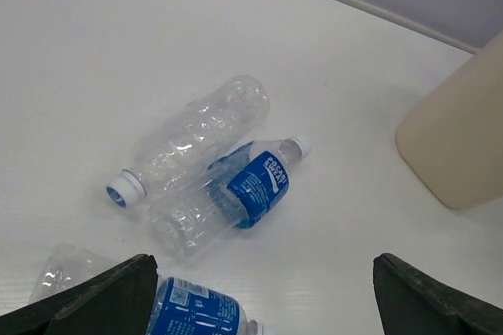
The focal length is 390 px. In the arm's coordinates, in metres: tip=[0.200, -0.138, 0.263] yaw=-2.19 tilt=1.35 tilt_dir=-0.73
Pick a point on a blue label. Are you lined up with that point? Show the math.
Blue label: at (193, 319)
Spot straight below the gripper: (163, 334)
Offset right in the image ≈ 0.021 m
Offset up in the image ≈ 0.011 m
Image right, in the arm's axes = (cos(yaw), sin(yaw)) = (cos(-2.19), sin(-2.19)) = (-0.580, -0.814)
Image up, in the arm's axes = (-sin(yaw), cos(yaw)) = (0.814, -0.580)
Move = offset right * image right + offset up * image up = 0.021 * (-0.580, -0.814) + 0.011 * (0.814, -0.580) = (-0.003, -0.023) m
Target = tip + move = (0.200, -0.138) + (-0.003, -0.023) = (0.197, -0.161) m
Distance to move = sqrt((-0.003)^2 + (-0.023)^2) = 0.023 m
Lined up (within 0.02 m)? 0.023 >= 0.02, so no
